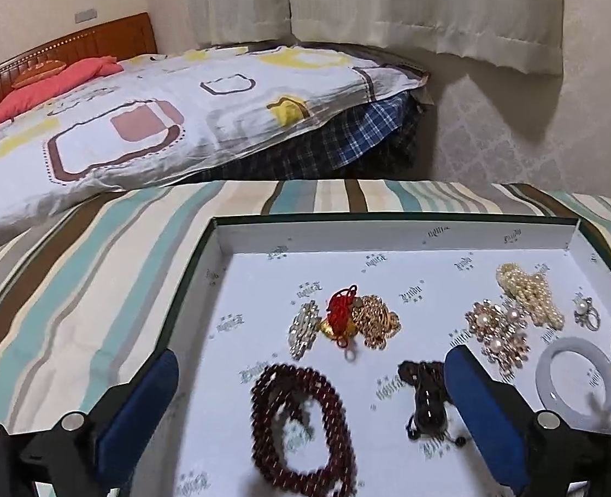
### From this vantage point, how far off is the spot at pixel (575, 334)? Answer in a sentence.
The estimated depth of the spot at pixel (575, 334) from the camera is 18.3 cm.

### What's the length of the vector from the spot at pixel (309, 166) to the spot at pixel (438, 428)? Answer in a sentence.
The spot at pixel (309, 166) and the spot at pixel (438, 428) sit about 65.4 cm from each other.

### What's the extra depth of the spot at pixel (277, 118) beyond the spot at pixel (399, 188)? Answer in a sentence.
In this image, the spot at pixel (277, 118) is behind the spot at pixel (399, 188) by roughly 25.0 cm.

